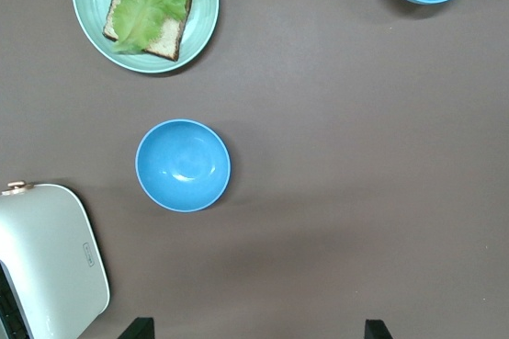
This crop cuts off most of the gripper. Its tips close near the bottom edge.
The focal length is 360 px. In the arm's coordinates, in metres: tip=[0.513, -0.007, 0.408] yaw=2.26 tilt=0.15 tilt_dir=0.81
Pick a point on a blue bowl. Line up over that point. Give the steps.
Blue bowl: pixel (182, 158)
Spot straight below the gripper: (272, 169)
Offset right in the picture ≈ -0.138 m
Offset up in the picture ≈ 0.023 m
Picture right, in the arm's axes = (cos(yaw), sin(yaw)) = (cos(2.26), sin(2.26)) = (-0.636, 0.772)
Picture up, in the arm's axes = (-sin(yaw), cos(yaw)) = (-0.772, -0.636)
Move = offset right × picture right + offset up × picture up = -0.138 × (-0.636, 0.772) + 0.023 × (-0.772, -0.636) = (0.070, -0.121) m
Goal = tip + move = (0.513, -0.007) + (0.070, -0.121) = (0.583, -0.128) m
Length of the move = √(0.070² + (-0.121)²) = 0.140 m
Lined up already (within 0.02 m)? 0.140 ≥ 0.02, so no
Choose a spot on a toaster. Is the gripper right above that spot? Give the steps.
Toaster: pixel (47, 279)
Spot straight below the gripper: (272, 169)
Offset right in the picture ≈ -0.281 m
Offset up in the picture ≈ -0.104 m
Picture right, in the arm's axes = (cos(yaw), sin(yaw)) = (cos(2.26), sin(2.26)) = (-0.636, 0.772)
Picture up, in the arm's axes = (-sin(yaw), cos(yaw)) = (-0.772, -0.636)
Move = offset right × picture right + offset up × picture up = -0.281 × (-0.636, 0.772) + (-0.104) × (-0.772, -0.636) = (0.259, -0.151) m
Goal = tip + move = (0.513, -0.007) + (0.259, -0.151) = (0.772, -0.158) m
Length of the move = √(0.259² + (-0.151)²) = 0.300 m
Lined up (within 0.02 m)? 0.300 ≥ 0.02, so no
